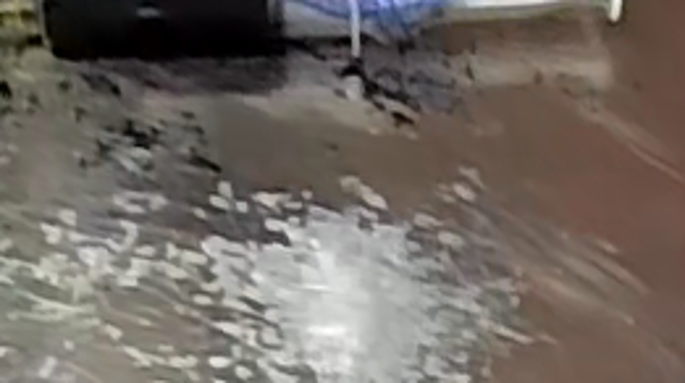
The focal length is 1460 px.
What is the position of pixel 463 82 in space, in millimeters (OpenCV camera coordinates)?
(30, -27, 368)

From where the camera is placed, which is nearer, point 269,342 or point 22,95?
point 269,342

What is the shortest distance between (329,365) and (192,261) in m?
0.04

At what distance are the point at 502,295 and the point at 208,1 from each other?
0.376 ft

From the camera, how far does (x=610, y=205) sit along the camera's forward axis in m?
0.33

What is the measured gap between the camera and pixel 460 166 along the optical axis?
13.34 inches

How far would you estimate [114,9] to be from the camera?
0.37 metres

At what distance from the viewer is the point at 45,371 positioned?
29.5 centimetres

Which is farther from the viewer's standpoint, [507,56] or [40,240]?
[507,56]

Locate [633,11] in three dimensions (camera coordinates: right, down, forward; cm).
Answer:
(7.7, -4.7, 38.3)

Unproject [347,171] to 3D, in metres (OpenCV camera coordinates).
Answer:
(0.001, -0.005, 0.338)

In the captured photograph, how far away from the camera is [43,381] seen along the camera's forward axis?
0.961 ft

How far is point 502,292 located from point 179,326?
6.9 cm

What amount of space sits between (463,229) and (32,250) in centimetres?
9.5

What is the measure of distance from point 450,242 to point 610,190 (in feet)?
0.14

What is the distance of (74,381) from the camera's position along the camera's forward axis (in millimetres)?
292

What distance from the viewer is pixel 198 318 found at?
1.006 ft

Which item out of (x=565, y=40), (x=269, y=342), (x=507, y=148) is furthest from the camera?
(x=565, y=40)

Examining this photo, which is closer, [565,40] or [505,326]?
[505,326]

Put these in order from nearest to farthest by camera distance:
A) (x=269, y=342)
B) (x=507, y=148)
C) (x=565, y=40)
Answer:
(x=269, y=342)
(x=507, y=148)
(x=565, y=40)

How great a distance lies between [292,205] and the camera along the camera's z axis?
33.1 centimetres

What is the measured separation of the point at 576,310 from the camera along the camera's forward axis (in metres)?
0.31

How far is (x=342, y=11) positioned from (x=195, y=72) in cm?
4.0
